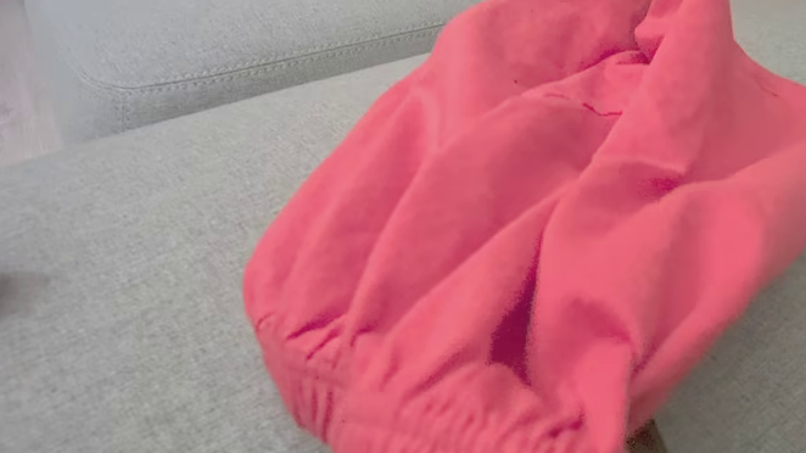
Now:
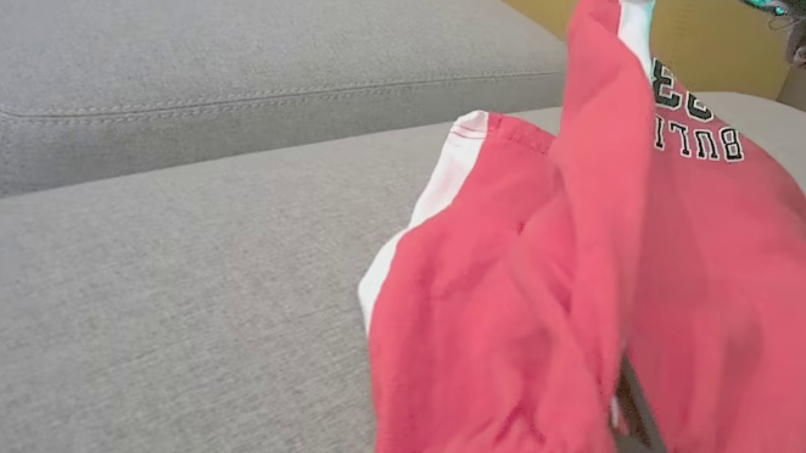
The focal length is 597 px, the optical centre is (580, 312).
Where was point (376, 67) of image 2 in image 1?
[416, 13]
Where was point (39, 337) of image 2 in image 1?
[145, 189]
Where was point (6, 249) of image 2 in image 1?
[122, 146]
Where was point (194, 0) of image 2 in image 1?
out of view
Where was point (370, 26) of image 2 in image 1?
out of view
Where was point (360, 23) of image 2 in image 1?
out of view
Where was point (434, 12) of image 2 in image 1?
out of view
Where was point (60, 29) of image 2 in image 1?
[156, 19]
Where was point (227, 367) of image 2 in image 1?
[276, 194]
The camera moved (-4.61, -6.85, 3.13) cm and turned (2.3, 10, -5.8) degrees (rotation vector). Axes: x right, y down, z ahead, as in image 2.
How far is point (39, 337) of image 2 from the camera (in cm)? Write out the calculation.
In image 1: (145, 189)
Lens distortion: too large to triangulate
Depth ≈ 17.5 cm
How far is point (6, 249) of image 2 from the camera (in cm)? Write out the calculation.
In image 1: (122, 146)
Lens distortion: too large to triangulate
Depth ≈ 20.4 cm
